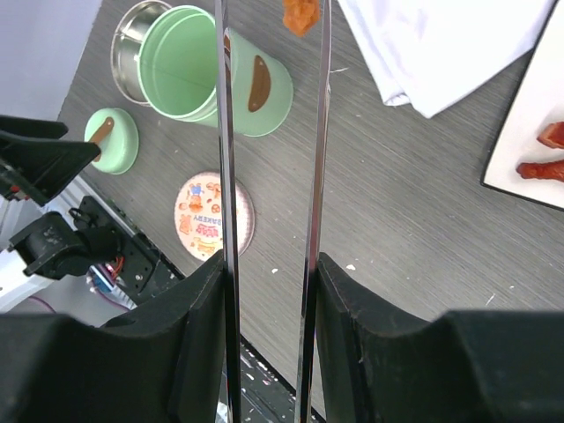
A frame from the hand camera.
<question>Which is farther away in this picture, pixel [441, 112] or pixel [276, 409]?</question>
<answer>Pixel [276, 409].</answer>
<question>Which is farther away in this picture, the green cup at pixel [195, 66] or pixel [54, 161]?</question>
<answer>The green cup at pixel [195, 66].</answer>
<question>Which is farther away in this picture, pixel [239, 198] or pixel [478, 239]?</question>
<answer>Pixel [239, 198].</answer>
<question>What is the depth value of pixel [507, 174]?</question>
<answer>13.1 in.</answer>
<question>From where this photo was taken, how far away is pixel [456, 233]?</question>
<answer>14.9 in.</answer>
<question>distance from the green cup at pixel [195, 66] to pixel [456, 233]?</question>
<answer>13.8 in.</answer>
